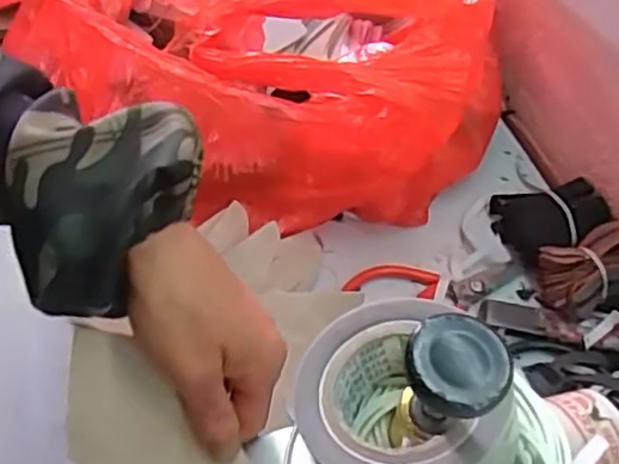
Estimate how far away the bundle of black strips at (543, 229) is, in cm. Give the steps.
Endpoints: (500, 240), (595, 188)
Real size ~ 8.8 cm
Apparent size = sqrt((595 - 500)**2 + (240 - 188)**2) = 108 px
Focal length ~ 730 px
Depth = focal length * real size / apparent size = 730 * 8.8 / 108 = 59.5 cm
